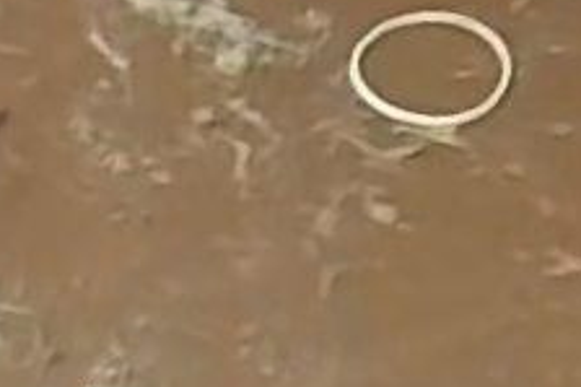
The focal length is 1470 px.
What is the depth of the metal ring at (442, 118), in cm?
37.7
